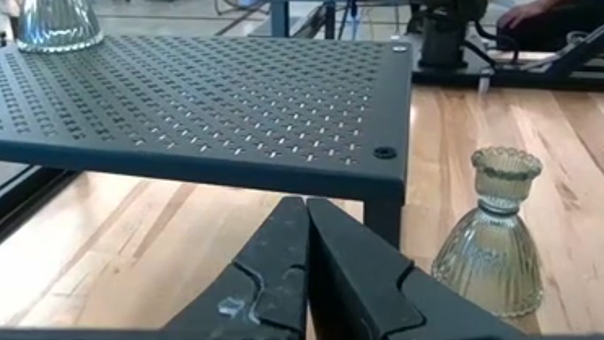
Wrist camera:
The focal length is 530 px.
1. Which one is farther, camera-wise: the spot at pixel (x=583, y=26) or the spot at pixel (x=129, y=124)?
The spot at pixel (x=583, y=26)
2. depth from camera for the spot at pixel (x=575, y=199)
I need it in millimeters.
466 mm
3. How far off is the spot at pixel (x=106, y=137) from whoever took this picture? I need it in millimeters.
245 mm
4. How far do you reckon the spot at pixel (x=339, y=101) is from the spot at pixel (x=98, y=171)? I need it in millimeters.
131 mm
